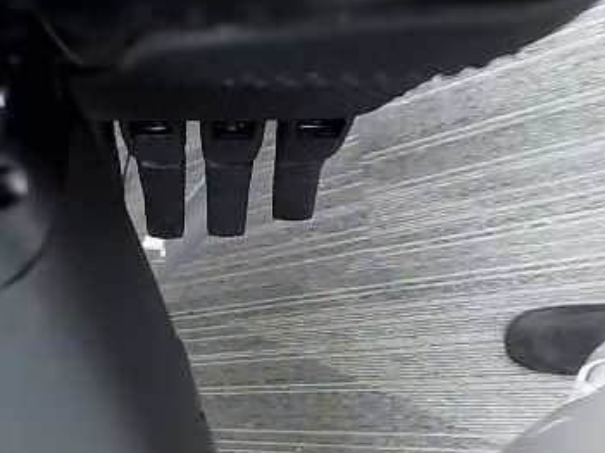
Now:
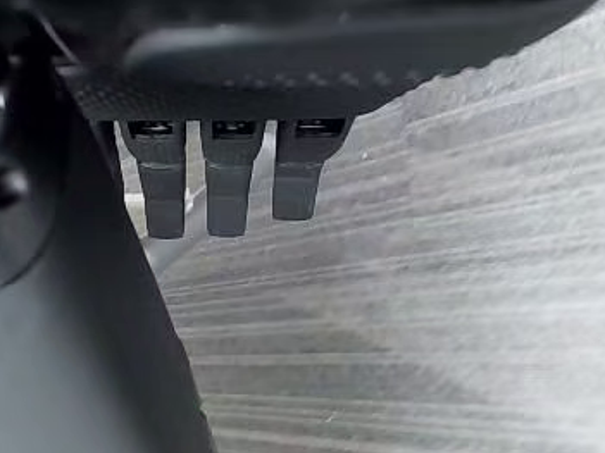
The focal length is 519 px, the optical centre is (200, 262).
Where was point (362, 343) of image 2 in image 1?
[328, 373]
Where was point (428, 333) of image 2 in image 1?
[393, 362]
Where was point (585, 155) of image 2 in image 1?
[535, 188]
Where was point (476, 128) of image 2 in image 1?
[431, 160]
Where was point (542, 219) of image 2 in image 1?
[497, 249]
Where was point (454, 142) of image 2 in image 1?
[409, 173]
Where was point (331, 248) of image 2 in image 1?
[292, 278]
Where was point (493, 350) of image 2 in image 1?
[457, 378]
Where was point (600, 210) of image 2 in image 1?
[552, 241]
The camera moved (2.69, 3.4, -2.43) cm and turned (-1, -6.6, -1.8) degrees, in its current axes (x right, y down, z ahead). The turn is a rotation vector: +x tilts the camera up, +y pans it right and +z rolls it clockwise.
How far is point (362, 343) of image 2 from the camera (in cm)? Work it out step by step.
In image 1: (328, 373)
Lens distortion: small
Corrected for the turn = (328, 373) rotated by (1, 6.6, 1.8) degrees = (389, 372)
Shift in y = 372 − 343 = 29 px
Pixels from centre = 372 − 262 = 110 px
Depth = (focal length × move down − pixels from centre × move ahead) / shift = (519 × 3.4 − 110 × (-2.43)) / 29 = (1764.6 − (-267.3)) / 29 = 2031.9 / 29 = 70.1 cm
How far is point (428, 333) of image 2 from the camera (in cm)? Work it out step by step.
In image 1: (393, 362)
Lens distortion: small
Corrected for the turn = (393, 362) rotated by (1, 6.6, 1.8) degrees = (460, 365)
Shift in x = 460 − 428 = 32 px
Pixels from centre = 460 − 200 = 260 px
Depth = (focal length × move right − pixels from centre × move ahead) / shift = (519 × 2.69 − 260 × (-2.43)) / 32 = (1396.11 − (-631.8)) / 32 = 2027.91 / 32 = 63.4 cm
